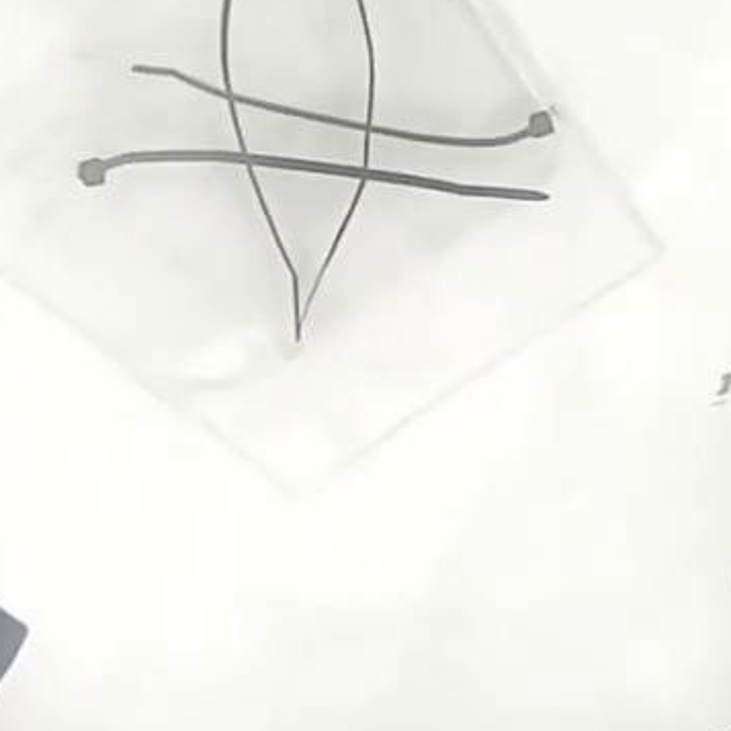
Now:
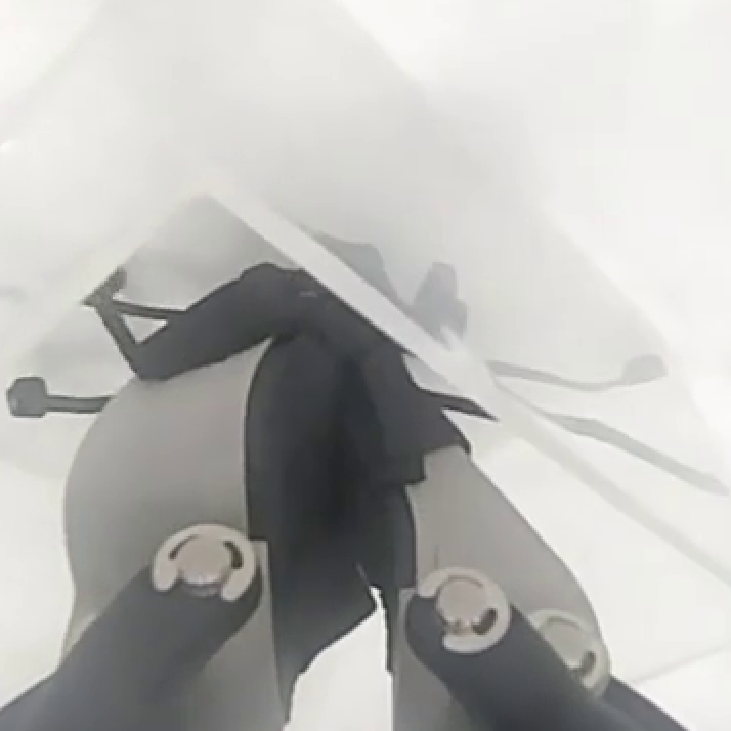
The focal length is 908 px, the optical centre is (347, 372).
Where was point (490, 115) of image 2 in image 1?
out of view
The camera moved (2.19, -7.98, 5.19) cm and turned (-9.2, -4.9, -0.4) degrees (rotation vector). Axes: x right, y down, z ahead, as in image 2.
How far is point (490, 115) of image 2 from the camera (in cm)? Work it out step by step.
In image 1: out of view, so can't triangulate
Depth by eye ≈ 10.5 cm
